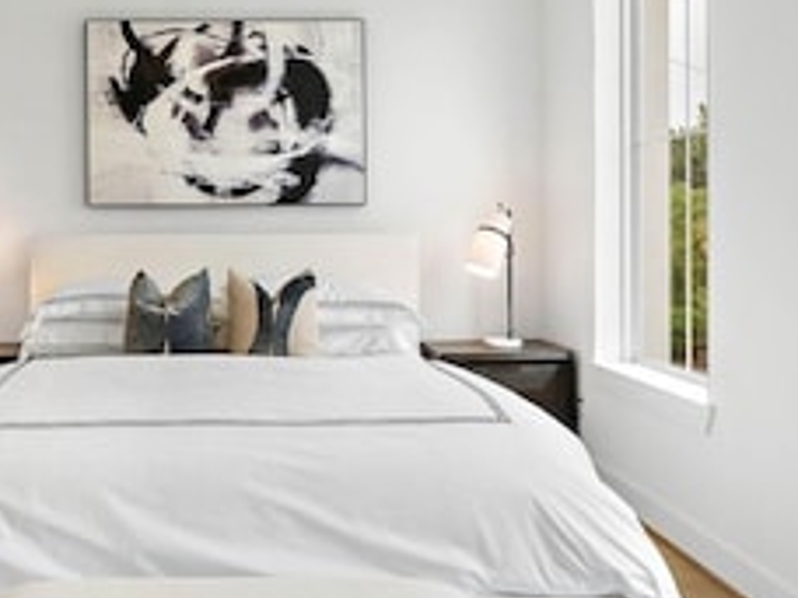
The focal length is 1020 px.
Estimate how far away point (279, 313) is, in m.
4.043
